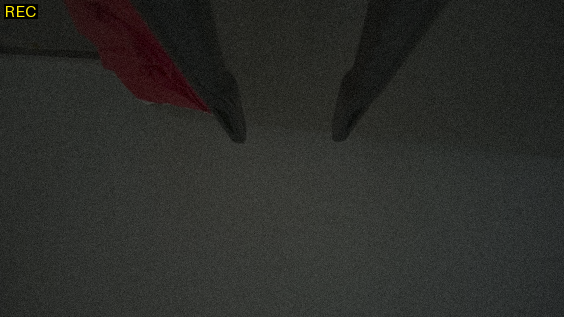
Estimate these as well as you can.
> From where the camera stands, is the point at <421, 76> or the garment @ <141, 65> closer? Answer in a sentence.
Depth-wise, of the point at <421, 76> and the garment @ <141, 65>, the nearer is the garment @ <141, 65>.
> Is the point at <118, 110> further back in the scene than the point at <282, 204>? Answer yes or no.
yes
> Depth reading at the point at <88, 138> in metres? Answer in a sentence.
The camera's distance to the point at <88, 138> comes out to 0.556 metres.
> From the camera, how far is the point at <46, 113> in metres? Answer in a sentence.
Looking through the camera, the point at <46, 113> is about 0.579 metres away.
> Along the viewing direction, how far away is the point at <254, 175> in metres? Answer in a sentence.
From where the picture was taken, the point at <254, 175> is about 0.540 metres away.
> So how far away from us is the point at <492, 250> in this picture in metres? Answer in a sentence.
The point at <492, 250> appears at a camera distance of 0.491 metres.
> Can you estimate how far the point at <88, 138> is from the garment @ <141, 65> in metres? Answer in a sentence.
The distance from the garment @ <141, 65> to the point at <88, 138> is 0.504 metres.
